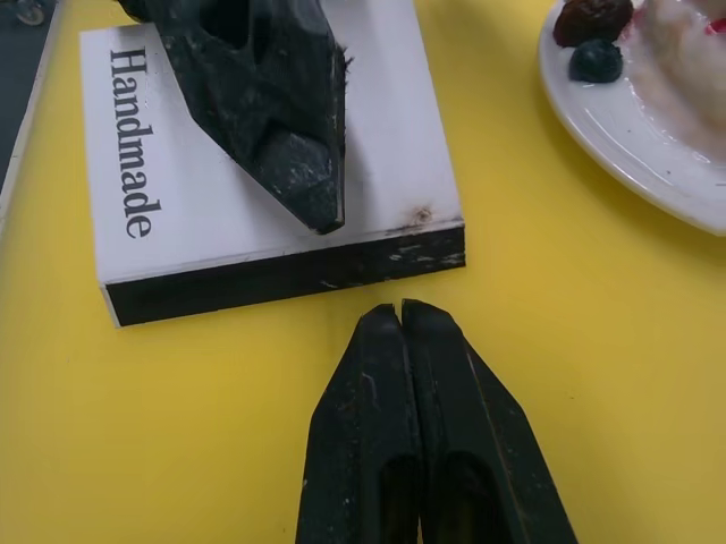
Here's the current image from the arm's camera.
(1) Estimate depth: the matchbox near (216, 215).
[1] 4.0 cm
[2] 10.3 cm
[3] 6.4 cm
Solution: 2
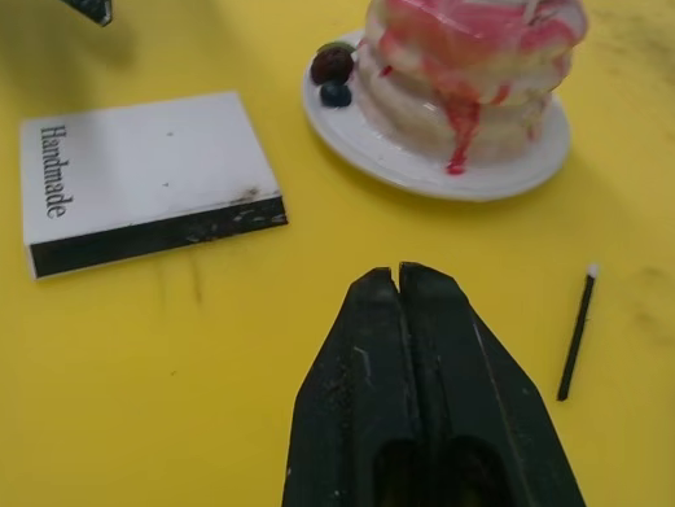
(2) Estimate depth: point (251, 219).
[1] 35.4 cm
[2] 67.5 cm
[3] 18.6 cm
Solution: 3
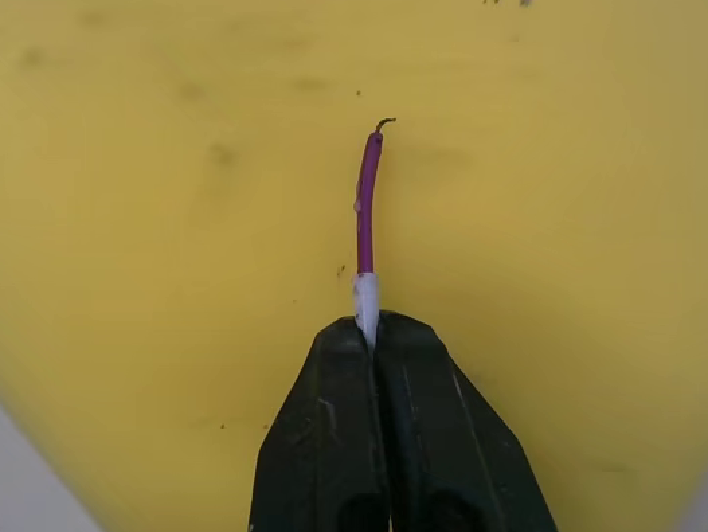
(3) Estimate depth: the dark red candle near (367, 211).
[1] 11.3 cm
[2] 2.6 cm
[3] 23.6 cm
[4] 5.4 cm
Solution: 1
